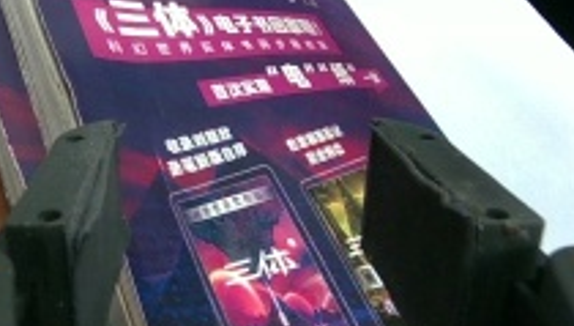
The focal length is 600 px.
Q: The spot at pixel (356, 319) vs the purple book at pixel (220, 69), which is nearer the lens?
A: The spot at pixel (356, 319), I think.
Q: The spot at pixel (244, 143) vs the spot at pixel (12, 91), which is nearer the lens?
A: The spot at pixel (12, 91), I think.
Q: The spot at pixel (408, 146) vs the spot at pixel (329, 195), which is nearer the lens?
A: The spot at pixel (408, 146), I think.
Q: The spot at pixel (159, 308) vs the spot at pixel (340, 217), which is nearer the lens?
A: The spot at pixel (159, 308), I think.
